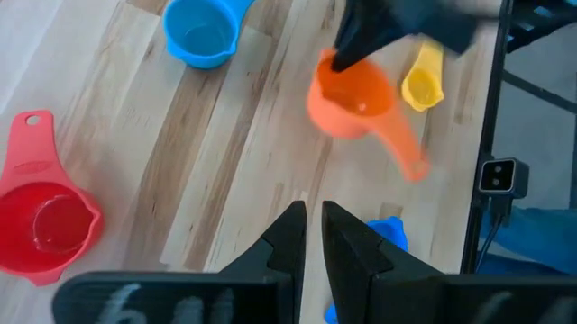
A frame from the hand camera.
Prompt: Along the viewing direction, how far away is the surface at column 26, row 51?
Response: 11.2 inches

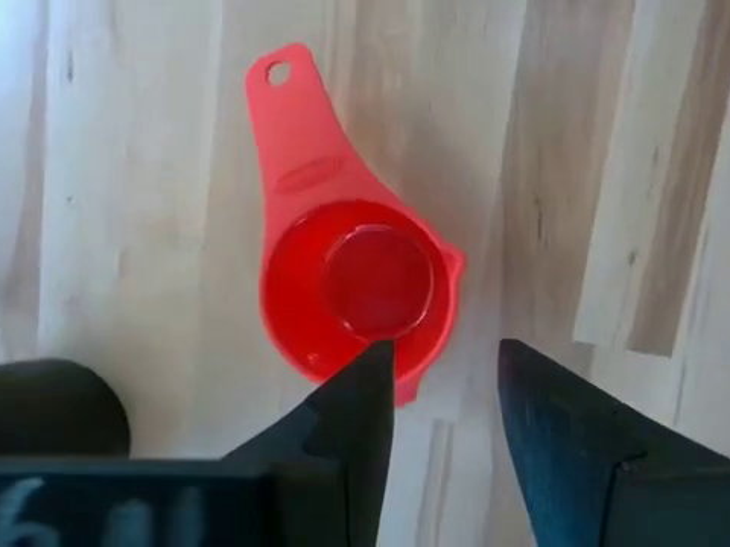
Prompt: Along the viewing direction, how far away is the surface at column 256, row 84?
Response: 7.8 inches

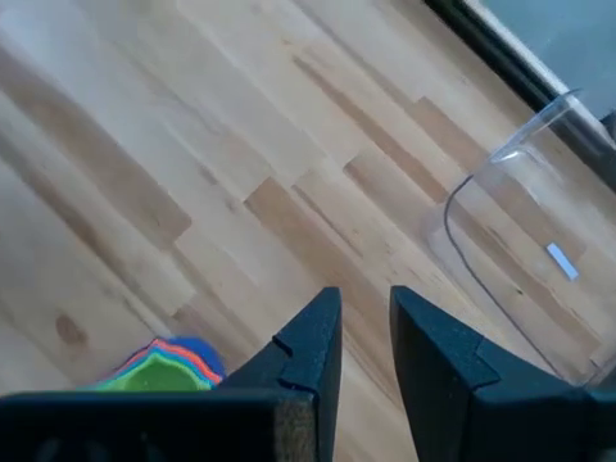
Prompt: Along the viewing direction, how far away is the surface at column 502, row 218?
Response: 16.0 inches

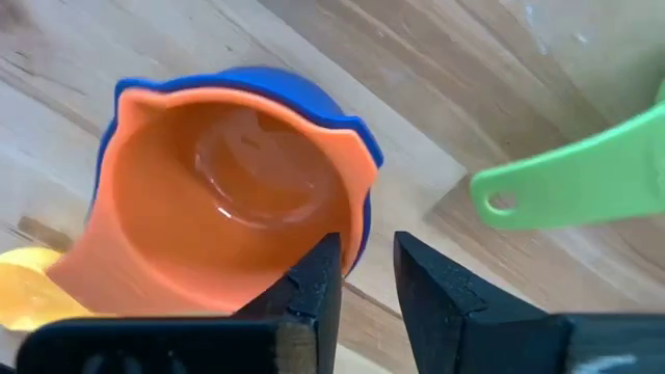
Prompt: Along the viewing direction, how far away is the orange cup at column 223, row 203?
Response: 5.6 inches

